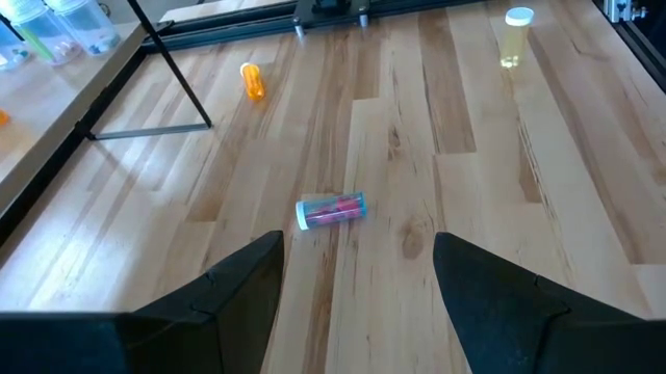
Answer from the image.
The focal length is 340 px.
**Question:** Does point [302, 30] appear closer to the camera than the yellowish bottle near [515, 37] in this picture? Write 1 for yes and 0 for no.
**Answer:** 0

**Question:** Estimate the camera's range to point [205, 231].
**Answer:** About 35 cm.

**Question:** If I drew a straight line from point [302, 30] to the yellowish bottle near [515, 37], how long would it be?
**Answer:** About 33 cm.

**Question:** How distant is point [325, 239] from point [205, 231]?
**Answer:** About 13 cm.

